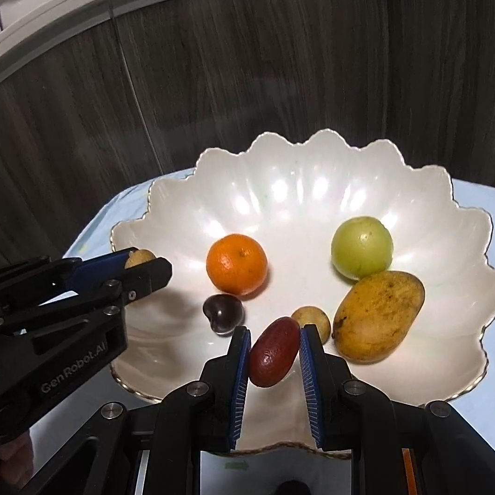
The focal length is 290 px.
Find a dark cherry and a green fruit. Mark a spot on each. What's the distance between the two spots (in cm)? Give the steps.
Dark cherry: pixel (224, 313), depth ≈ 19.1 cm
Green fruit: pixel (362, 246), depth ≈ 19.2 cm
Gap in the image plane ≈ 10.5 cm
Depth gap = 19.2 − 19.1 = 0.1 cm
Total distance = √(gap in the image plane² + depth gap²) = √(10.5² + 0.1²) = 10.5 cm
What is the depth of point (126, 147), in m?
0.382
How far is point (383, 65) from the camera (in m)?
0.417
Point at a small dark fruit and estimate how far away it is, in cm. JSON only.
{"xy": [292, 494], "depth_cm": 12.1}
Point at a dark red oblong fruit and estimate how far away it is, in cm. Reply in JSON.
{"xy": [273, 351], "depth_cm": 10.9}
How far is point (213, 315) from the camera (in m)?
0.192
